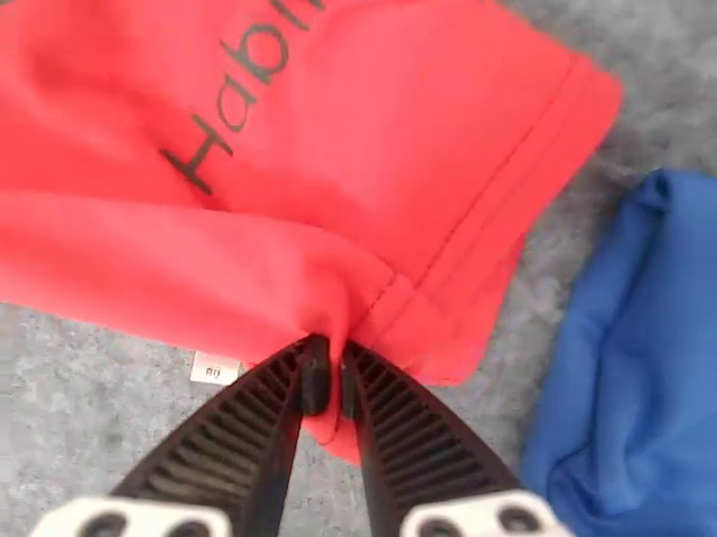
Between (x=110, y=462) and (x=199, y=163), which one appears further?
(x=110, y=462)

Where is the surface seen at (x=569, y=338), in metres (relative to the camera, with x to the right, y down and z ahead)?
(0.067, 0.023, 0.169)

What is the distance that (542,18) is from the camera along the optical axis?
0.137 m

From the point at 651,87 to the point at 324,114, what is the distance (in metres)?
0.094

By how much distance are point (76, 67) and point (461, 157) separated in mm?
107

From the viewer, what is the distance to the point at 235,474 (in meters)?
0.085

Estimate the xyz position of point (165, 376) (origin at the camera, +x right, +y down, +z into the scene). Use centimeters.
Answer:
(-7.4, 3.9, 18.4)

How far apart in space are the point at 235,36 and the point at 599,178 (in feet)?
0.372

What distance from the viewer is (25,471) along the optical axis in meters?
0.202

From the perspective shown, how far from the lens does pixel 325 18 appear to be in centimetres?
13.2

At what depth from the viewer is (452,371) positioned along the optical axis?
162mm

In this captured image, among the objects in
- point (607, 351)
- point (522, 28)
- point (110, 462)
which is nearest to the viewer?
point (522, 28)

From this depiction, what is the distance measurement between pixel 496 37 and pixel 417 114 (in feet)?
0.090

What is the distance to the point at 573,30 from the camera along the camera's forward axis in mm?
139

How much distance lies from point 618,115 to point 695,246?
4.3cm

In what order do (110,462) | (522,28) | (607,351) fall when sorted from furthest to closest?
(110,462) > (607,351) > (522,28)

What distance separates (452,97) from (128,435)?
16.9 cm

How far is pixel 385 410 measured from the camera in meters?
0.104

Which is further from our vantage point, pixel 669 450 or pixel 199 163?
pixel 669 450

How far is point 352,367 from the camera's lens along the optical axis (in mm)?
124

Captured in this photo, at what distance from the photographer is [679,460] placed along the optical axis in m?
0.176

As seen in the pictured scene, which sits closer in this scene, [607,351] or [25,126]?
[25,126]

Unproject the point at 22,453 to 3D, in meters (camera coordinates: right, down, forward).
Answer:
(-0.136, 0.073, 0.198)
